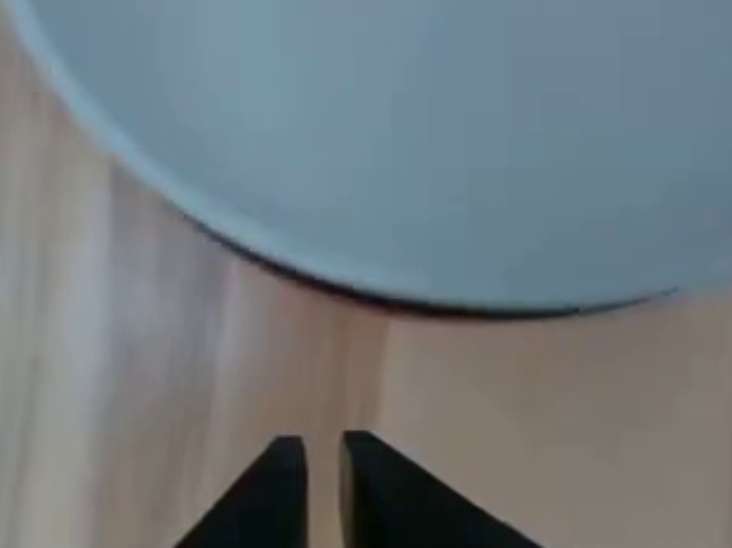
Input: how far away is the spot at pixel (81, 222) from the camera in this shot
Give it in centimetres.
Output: around 20.2 cm
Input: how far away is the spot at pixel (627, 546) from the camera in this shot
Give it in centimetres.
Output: around 20.1 cm
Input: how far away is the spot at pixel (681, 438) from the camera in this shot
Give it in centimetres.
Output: around 20.4 cm
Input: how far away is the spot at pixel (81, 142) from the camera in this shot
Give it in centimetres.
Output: around 20.5 cm
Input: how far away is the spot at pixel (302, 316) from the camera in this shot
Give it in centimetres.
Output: around 20.3 cm
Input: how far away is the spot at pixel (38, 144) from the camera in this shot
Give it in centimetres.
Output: around 20.4 cm
